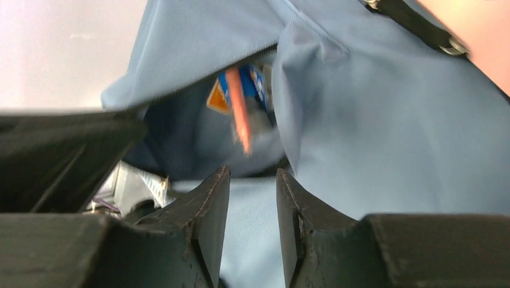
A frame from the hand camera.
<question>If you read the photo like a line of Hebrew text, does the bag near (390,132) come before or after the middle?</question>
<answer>before</answer>
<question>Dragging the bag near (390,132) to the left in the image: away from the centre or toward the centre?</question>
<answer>toward the centre</answer>
